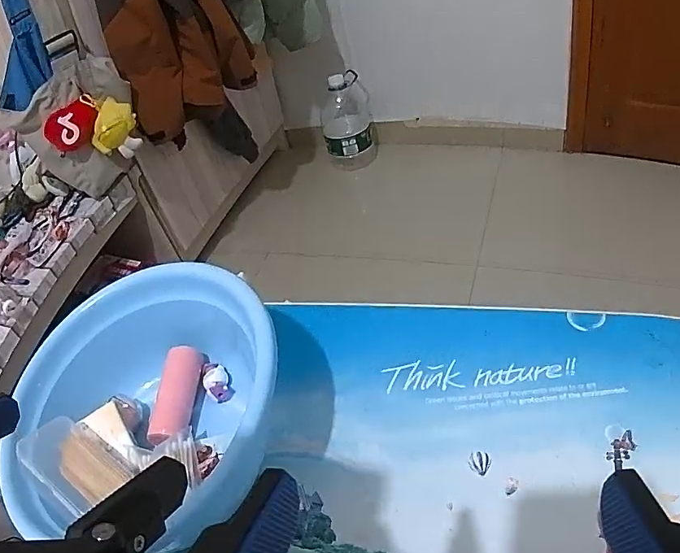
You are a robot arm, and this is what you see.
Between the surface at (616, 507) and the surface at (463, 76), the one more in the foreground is the surface at (616, 507).
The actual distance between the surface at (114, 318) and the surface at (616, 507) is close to 43.1 cm.
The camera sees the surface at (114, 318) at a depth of 42.5 cm.
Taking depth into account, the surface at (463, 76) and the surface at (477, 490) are 142.5 cm apart.
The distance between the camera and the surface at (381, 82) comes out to 157.8 cm.
